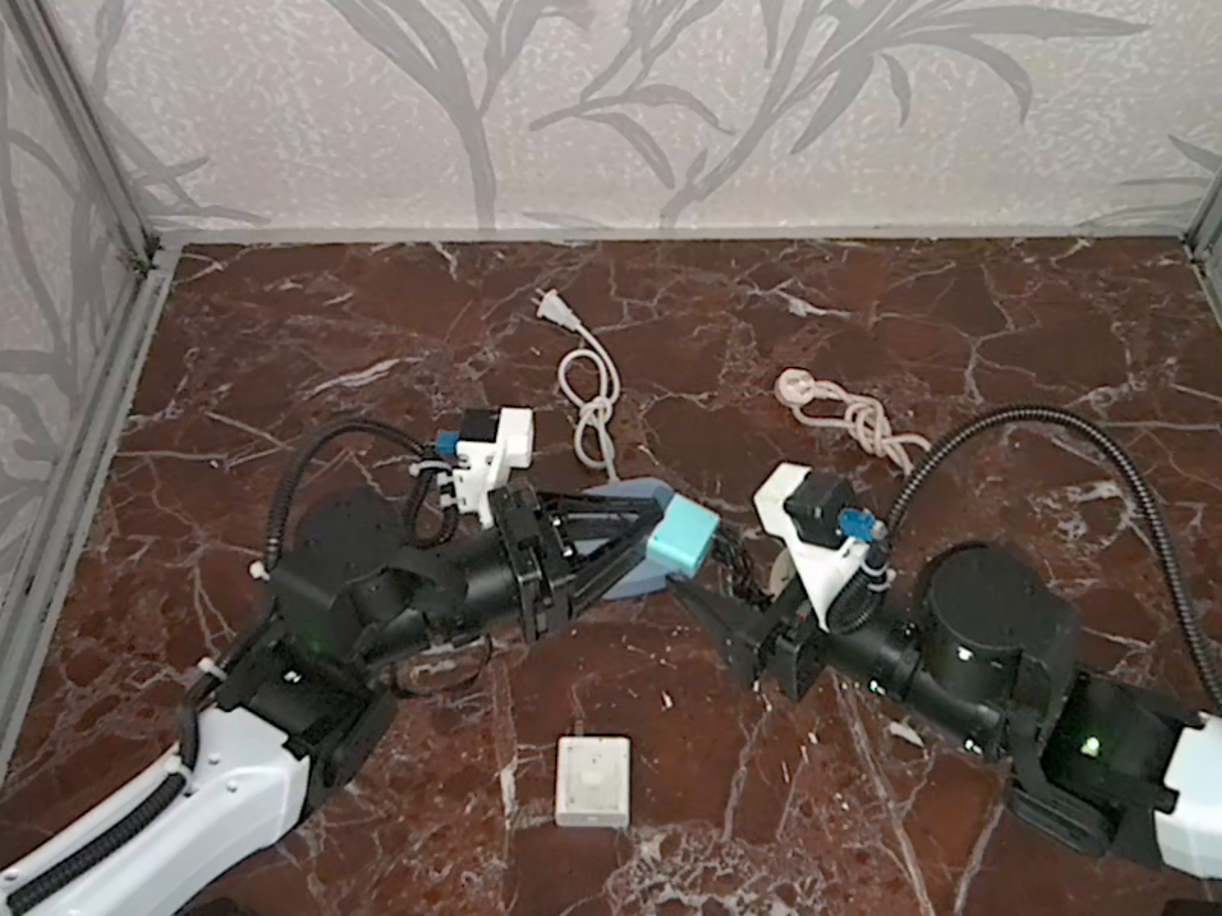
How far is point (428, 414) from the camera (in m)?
1.094
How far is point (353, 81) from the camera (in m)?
1.123
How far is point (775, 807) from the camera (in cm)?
85.4
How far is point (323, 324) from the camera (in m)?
1.168
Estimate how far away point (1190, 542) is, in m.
1.003
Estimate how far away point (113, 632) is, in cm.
94.4
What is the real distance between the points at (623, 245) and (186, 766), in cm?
80.4
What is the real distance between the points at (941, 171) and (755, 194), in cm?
20.4
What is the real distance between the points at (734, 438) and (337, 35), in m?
0.547
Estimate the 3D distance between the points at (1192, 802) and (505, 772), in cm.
51.2
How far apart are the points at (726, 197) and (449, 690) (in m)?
0.611
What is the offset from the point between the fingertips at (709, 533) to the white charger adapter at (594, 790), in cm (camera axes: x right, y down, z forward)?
-7.7, 21.3, 12.1
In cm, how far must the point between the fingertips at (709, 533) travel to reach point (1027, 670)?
22.3
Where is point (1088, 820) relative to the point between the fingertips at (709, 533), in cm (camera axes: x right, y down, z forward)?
17.4, 11.3, -16.2
